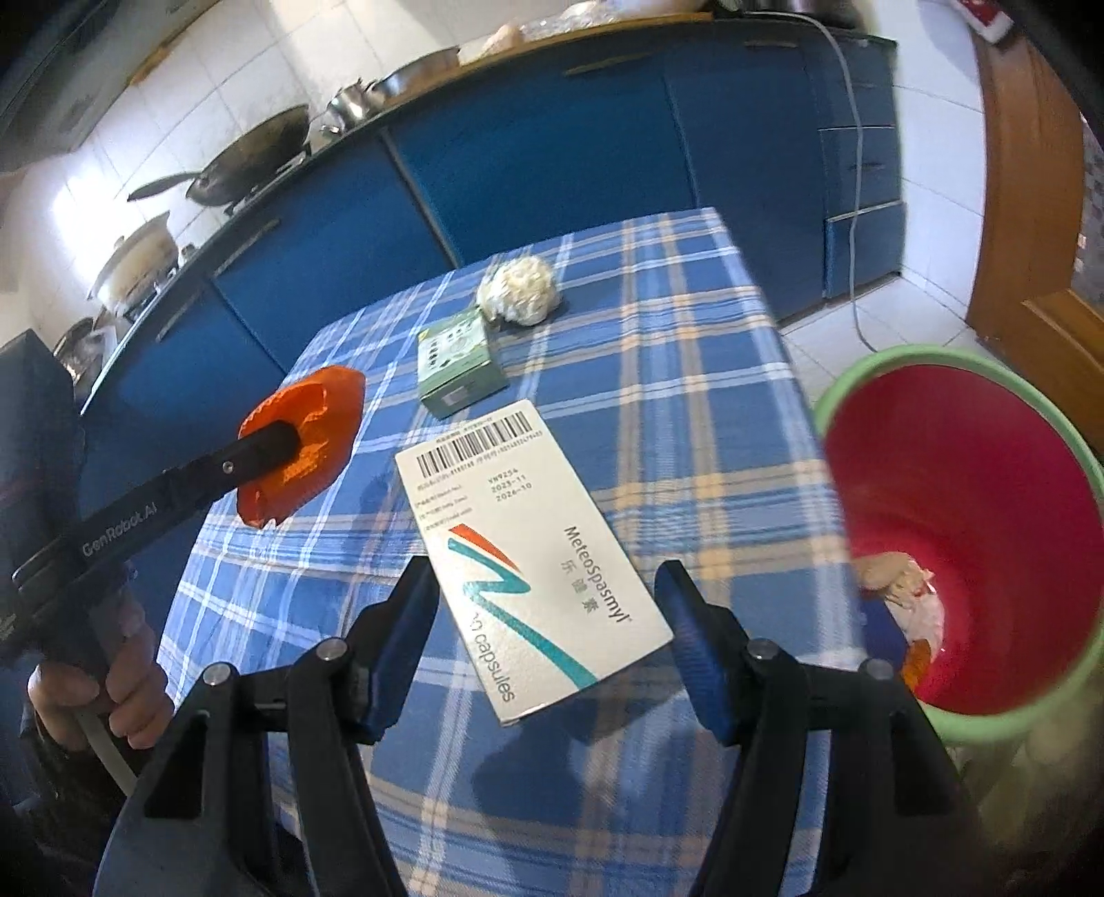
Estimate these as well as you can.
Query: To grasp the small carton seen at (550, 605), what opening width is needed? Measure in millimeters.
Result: Around 47 millimeters
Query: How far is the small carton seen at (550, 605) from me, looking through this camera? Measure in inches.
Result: Around 4 inches
